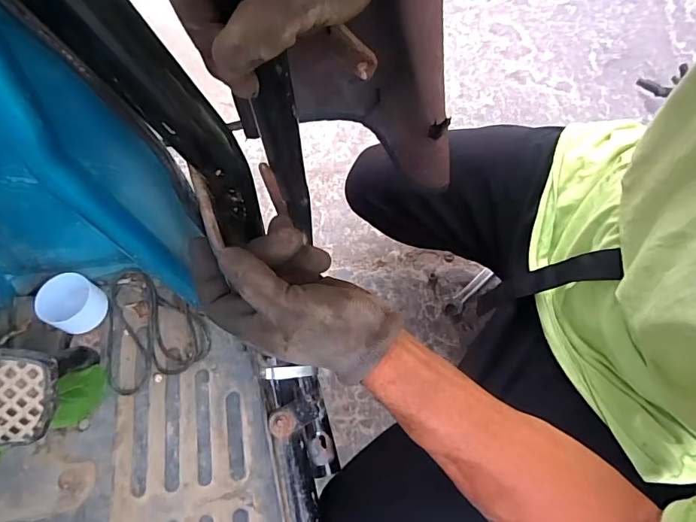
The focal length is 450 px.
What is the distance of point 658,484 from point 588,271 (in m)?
0.192

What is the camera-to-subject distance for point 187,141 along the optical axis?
27.9 cm

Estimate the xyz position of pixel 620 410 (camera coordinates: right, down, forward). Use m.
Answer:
(0.248, 0.136, 0.412)

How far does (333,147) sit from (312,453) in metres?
0.644

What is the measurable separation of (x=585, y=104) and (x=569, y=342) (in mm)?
739

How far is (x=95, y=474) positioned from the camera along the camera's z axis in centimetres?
44.8

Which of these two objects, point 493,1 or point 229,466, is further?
point 493,1

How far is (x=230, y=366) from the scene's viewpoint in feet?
1.597

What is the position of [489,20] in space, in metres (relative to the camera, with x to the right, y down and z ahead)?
(0.347, -0.589, 1.109)

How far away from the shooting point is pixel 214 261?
33.1cm

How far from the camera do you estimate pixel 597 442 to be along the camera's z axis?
43.8 cm

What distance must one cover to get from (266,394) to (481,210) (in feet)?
1.089

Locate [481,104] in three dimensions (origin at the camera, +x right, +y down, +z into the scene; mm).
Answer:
(291, -343, 989)

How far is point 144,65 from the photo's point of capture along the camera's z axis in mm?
238

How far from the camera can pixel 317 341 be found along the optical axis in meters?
0.289

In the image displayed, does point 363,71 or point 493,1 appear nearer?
point 363,71

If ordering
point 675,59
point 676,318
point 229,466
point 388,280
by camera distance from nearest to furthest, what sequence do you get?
point 676,318
point 229,466
point 388,280
point 675,59

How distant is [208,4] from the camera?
0.240 meters

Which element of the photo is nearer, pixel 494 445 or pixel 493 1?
pixel 494 445

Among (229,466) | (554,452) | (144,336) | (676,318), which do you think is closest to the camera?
(676,318)

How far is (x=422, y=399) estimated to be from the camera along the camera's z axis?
30.6cm

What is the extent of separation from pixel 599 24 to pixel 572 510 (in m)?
1.200

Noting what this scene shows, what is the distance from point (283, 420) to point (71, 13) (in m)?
0.379
